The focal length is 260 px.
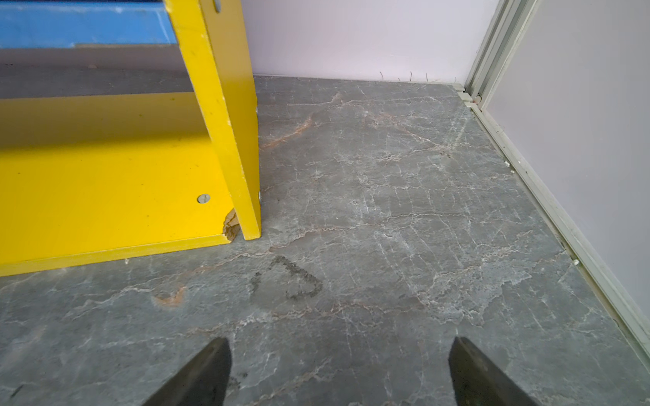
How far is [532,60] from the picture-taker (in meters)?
0.309

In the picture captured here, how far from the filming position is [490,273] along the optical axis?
0.639ft

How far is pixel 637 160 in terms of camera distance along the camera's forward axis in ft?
0.685

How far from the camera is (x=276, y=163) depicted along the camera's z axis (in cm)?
26.4

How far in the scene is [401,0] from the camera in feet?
1.110

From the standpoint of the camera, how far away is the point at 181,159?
0.811 feet

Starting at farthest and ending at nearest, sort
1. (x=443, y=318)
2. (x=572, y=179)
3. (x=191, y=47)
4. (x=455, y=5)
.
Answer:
(x=455, y=5)
(x=572, y=179)
(x=443, y=318)
(x=191, y=47)

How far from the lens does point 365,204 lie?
0.234m

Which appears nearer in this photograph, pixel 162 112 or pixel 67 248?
pixel 67 248

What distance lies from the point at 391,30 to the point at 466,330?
362mm

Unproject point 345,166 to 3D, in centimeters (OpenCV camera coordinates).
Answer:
(2.2, -3.5, 26.5)

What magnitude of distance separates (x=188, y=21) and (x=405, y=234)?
188 millimetres

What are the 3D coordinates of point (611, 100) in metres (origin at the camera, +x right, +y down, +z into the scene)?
(0.268, -0.089, 0.229)

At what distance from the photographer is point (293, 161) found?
266 millimetres

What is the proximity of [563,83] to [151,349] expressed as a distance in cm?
43.3

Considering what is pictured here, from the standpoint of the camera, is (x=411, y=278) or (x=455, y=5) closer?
(x=411, y=278)

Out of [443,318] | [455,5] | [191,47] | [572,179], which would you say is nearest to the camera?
[191,47]

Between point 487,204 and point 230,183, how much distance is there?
22.9cm

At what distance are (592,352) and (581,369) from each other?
1.8 cm

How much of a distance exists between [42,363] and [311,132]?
260 mm

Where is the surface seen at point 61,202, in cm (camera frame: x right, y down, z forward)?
(-20.5, 0.0, 21.2)

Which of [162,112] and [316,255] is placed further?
[162,112]

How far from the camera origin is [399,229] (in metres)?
0.217
